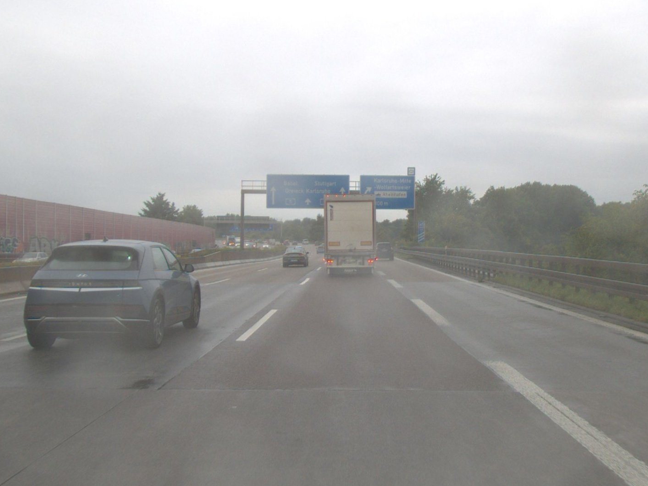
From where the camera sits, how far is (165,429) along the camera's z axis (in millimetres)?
6319

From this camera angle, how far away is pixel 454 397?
761 centimetres

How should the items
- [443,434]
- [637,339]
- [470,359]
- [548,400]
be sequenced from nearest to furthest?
[443,434] < [548,400] < [470,359] < [637,339]

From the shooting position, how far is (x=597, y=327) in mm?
14083

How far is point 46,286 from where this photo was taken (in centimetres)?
919

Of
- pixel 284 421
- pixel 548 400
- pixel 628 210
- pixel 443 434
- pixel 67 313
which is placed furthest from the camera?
pixel 628 210

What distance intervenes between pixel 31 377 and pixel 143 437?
3.54m

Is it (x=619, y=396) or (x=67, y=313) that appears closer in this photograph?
(x=619, y=396)

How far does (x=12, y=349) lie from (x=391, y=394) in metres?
4.66

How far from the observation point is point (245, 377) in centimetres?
888

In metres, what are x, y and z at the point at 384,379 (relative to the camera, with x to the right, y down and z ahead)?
(0.70, 1.52, 8.63)

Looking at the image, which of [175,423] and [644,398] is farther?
[644,398]

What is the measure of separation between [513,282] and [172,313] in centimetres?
1751

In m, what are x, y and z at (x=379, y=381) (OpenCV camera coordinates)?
(0.65, 1.53, 8.57)

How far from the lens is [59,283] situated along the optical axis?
30.4 ft

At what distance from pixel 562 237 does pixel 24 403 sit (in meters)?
28.2

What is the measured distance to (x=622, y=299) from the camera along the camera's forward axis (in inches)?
700

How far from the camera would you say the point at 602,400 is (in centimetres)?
746

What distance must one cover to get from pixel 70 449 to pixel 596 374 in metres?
6.17

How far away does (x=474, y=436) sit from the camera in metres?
5.95

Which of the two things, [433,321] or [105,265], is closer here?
[105,265]

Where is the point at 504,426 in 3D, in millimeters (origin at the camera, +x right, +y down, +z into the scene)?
(1567, 1519, 6346)

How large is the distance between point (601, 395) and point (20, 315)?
681 centimetres
